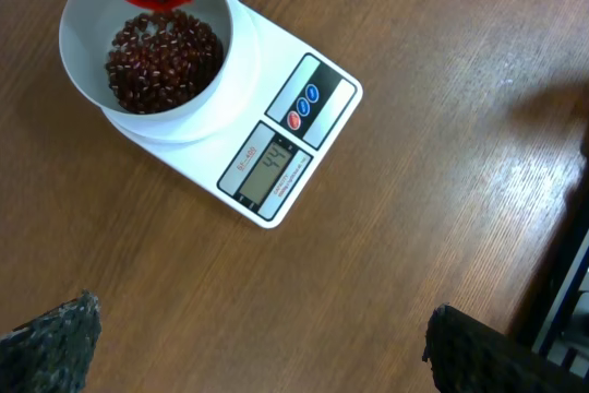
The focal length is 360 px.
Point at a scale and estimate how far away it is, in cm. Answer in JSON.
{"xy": [248, 146], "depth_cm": 29.8}
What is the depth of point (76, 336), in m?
0.08
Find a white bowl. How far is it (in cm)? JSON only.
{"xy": [95, 18], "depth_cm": 26.5}
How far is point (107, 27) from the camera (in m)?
0.28
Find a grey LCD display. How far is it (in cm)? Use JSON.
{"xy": [276, 157], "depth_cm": 30.1}
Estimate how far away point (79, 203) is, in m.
0.32
